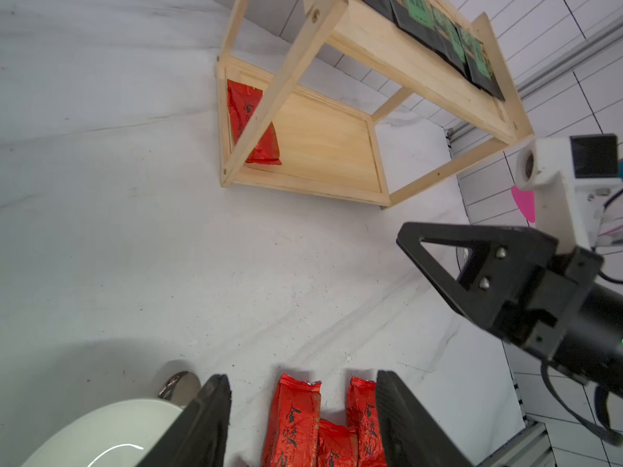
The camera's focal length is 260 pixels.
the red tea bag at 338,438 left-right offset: Right by 4.8 centimetres
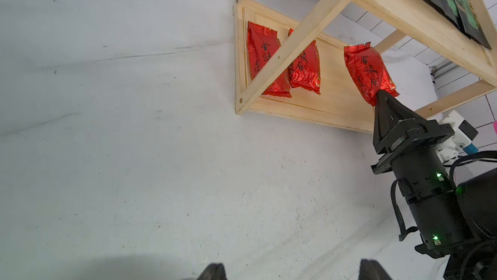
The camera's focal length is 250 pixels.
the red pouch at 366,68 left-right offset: Right by 11.6 centimetres
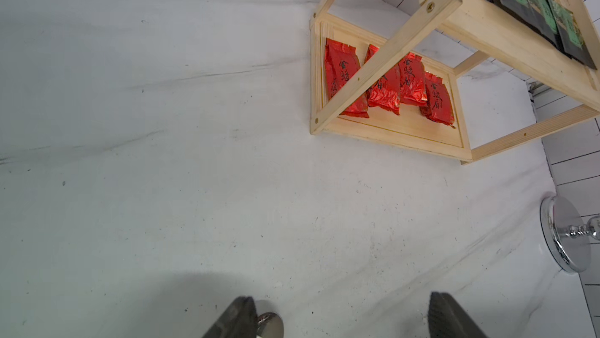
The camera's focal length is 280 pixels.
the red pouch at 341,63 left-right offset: Right by 1.1 centimetres
